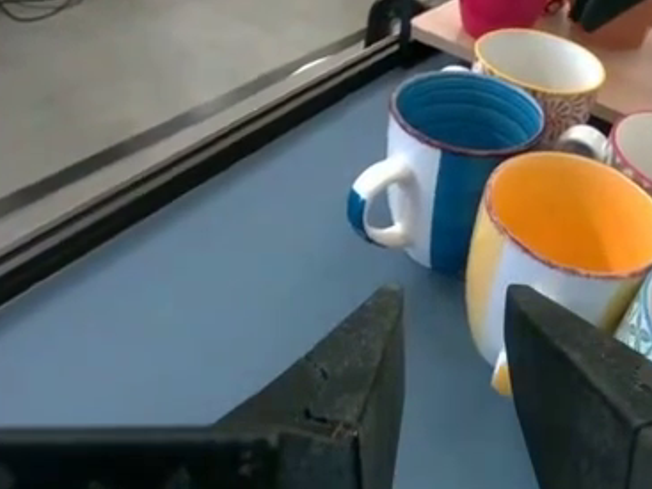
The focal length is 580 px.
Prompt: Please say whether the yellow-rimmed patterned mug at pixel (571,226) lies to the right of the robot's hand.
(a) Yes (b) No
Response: (a)

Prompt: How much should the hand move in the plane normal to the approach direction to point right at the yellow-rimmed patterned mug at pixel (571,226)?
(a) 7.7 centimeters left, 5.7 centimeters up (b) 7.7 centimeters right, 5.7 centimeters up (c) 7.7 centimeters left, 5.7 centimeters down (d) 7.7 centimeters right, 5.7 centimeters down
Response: (d)

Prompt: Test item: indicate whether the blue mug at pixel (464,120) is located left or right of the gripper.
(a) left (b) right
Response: (b)

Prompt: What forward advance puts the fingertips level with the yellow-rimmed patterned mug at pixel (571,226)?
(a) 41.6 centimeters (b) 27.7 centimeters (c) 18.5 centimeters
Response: (c)

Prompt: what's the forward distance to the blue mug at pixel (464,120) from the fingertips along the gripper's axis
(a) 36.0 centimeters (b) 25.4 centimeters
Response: (b)

